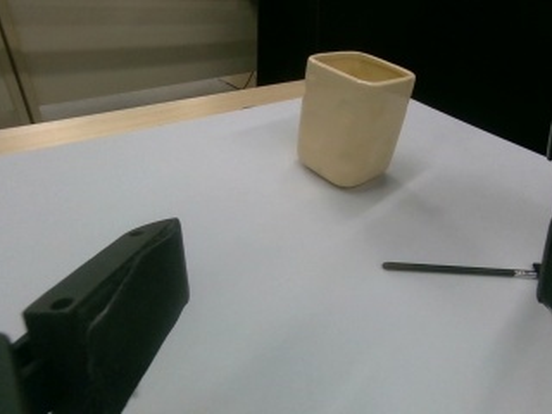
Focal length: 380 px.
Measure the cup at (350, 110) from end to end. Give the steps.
True span ≈ 13.9 cm
Edge pixels: (332, 184), (365, 53)
Span in pixels = √((365 - 332)² + (184 - 53)²) = 135 px
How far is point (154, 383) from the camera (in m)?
0.20
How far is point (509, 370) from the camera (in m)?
0.24
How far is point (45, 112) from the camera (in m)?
1.26
